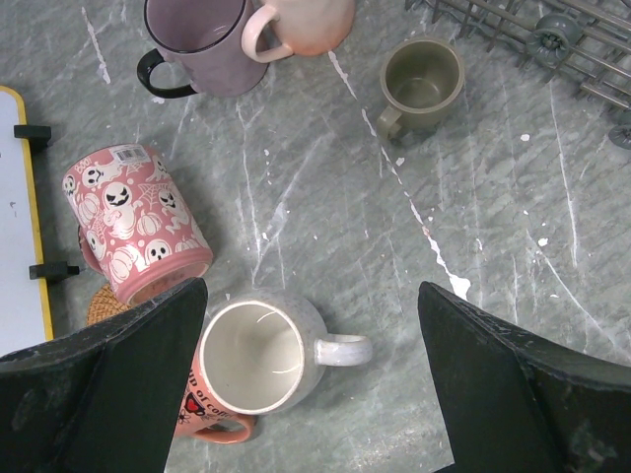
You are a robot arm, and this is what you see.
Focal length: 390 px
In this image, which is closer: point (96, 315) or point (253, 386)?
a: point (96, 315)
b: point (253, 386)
b
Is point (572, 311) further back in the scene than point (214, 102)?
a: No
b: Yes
a
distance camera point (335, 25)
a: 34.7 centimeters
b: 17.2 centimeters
a
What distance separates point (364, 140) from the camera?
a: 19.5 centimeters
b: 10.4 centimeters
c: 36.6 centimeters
c
